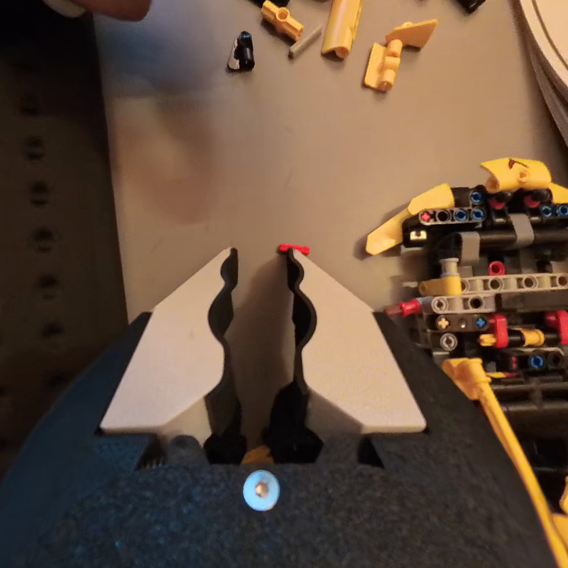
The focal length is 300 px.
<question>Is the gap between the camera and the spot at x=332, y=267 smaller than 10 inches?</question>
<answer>Yes</answer>
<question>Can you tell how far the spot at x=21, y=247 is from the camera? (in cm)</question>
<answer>12.5 centimeters</answer>
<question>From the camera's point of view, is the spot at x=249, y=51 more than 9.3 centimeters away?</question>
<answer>Yes</answer>
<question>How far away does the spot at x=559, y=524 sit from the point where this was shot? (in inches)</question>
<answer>3.5 inches</answer>
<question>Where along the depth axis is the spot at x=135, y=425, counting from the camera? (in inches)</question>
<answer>2.4 inches</answer>
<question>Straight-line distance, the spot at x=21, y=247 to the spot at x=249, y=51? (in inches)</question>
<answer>5.8 inches</answer>
